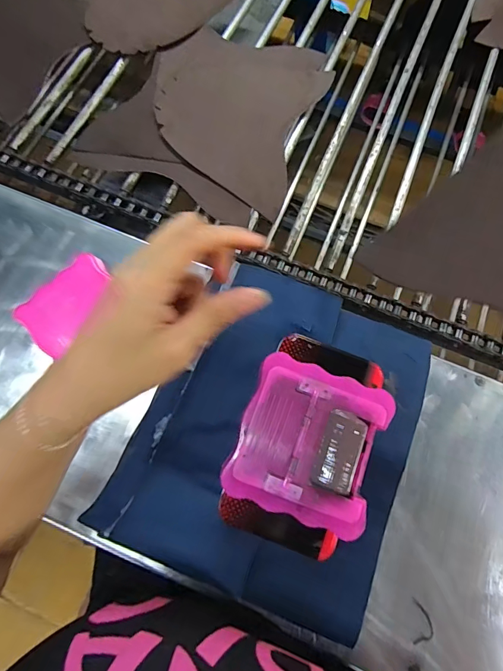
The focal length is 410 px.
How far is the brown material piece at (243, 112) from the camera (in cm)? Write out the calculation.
Endpoints: (315, 51), (250, 209)
Real size: about 24.2 cm
Size in pixels = sqrt((315 - 250)^2 + (209 - 51)^2) = 171 px
Distance from the camera = focal length * real size / size in pixels = 410 * 24.2 / 171 = 58.0 cm
